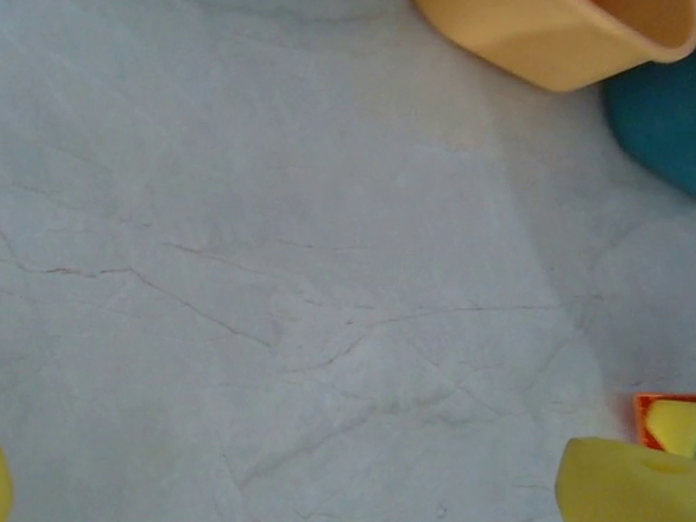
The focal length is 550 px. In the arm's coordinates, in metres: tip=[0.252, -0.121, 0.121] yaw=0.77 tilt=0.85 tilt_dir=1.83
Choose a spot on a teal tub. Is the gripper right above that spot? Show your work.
Teal tub: at (675, 122)
Going straight down, the gripper lands at: (129, 441)
Error right in the picture ≈ 0.286 m
Error up in the picture ≈ 0.166 m
Picture right, in the arm's axes = (cos(yaw), sin(yaw)) = (cos(0.77), sin(0.77)) = (0.718, 0.696)
Picture up, in the arm's axes = (-sin(yaw), cos(yaw)) = (-0.696, 0.718)
Move = error right · picture right + error up · picture up = 0.286 · (0.718, 0.696) + 0.166 · (-0.696, 0.718) = (0.090, 0.318) m
New position = tip + move = (0.252, -0.121) + (0.090, 0.318) = (0.342, 0.197) m
Length of the move = √(0.090² + 0.318²) = 0.330 m
Lined up (within 0.02 m)? 0.330 ≥ 0.02, so no
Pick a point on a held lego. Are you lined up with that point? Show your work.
Held lego: at (645, 408)
Going straight down, the gripper lands at: (129, 441)
Error right in the picture ≈ 0.274 m
Error up in the picture ≈ 0.008 m
Picture right, in the arm's axes = (cos(yaw), sin(yaw)) = (cos(0.77), sin(0.77)) = (0.718, 0.696)
Picture up, in the arm's axes = (-sin(yaw), cos(yaw)) = (-0.696, 0.718)
Move = error right · picture right + error up · picture up = 0.274 · (0.718, 0.696) + 0.008 · (-0.696, 0.718) = (0.191, 0.196) m
New position = tip + move = (0.252, -0.121) + (0.191, 0.196) = (0.443, 0.075) m
Length of the move = √(0.191² + 0.196²) = 0.274 m
Lined up (within 0.02 m)? 0.274 ≥ 0.02, so no
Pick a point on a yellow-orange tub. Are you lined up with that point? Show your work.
Yellow-orange tub: at (508, 10)
Going straight down, the gripper lands at: (129, 441)
Error right in the picture ≈ 0.149 m
Error up in the picture ≈ 0.187 m
Picture right, in the arm's axes = (cos(yaw), sin(yaw)) = (cos(0.77), sin(0.77)) = (0.718, 0.696)
Picture up, in the arm's axes = (-sin(yaw), cos(yaw)) = (-0.696, 0.718)
Move = error right · picture right + error up · picture up = 0.149 · (0.718, 0.696) + 0.187 · (-0.696, 0.718) = (-0.023, 0.238) m
New position = tip + move = (0.252, -0.121) + (-0.023, 0.238) = (0.229, 0.117) m
Length of the move = √((-0.023)² + 0.238²) = 0.239 m
Lined up (within 0.02 m)? 0.239 ≥ 0.02, so no
